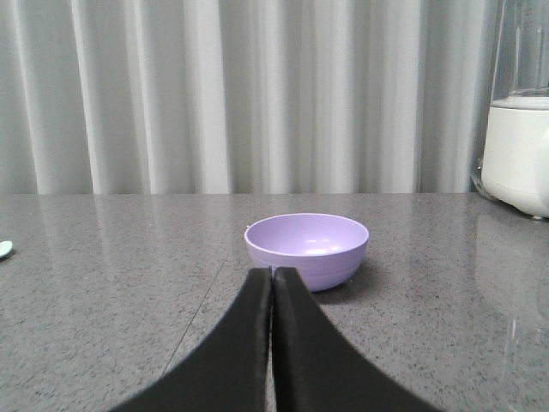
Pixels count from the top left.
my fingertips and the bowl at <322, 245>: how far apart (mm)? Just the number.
400
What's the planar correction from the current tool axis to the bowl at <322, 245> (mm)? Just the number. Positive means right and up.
[61, -173]
